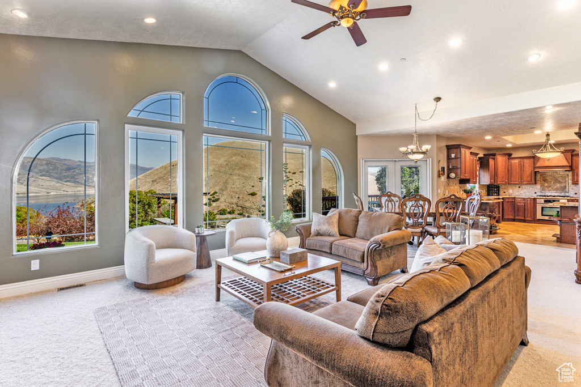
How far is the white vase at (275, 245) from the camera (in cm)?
324.9
